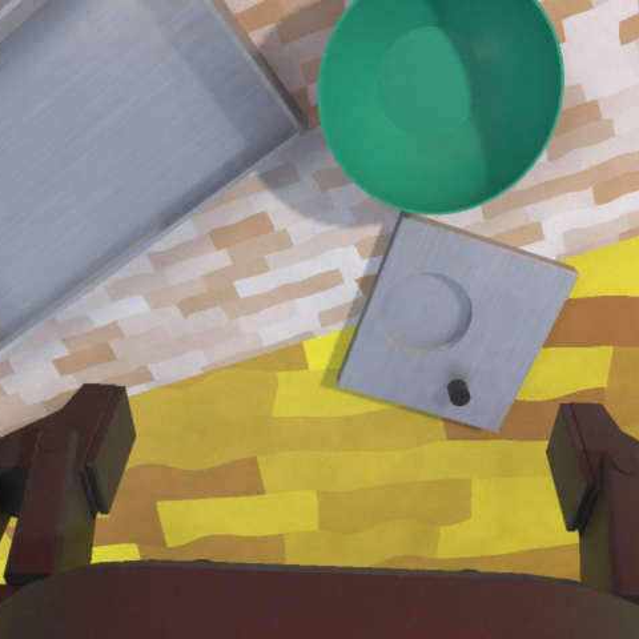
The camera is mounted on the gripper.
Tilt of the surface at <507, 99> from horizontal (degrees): 43°
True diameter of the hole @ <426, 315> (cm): 4cm
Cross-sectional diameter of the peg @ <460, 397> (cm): 1cm
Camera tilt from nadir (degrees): 26°
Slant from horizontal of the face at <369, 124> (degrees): 40°
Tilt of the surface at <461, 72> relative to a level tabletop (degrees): 0°
